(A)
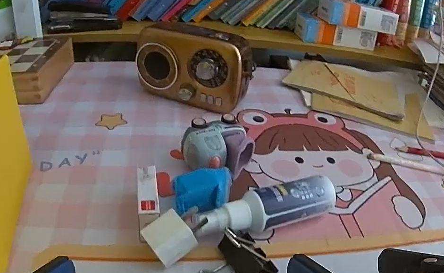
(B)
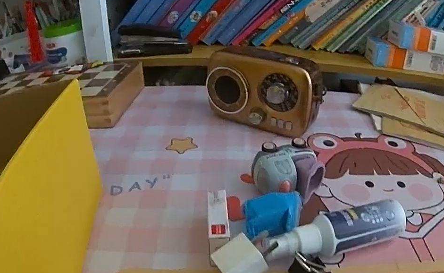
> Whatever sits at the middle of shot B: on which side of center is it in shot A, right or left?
left
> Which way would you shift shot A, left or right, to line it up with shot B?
right
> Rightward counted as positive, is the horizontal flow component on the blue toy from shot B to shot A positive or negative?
negative
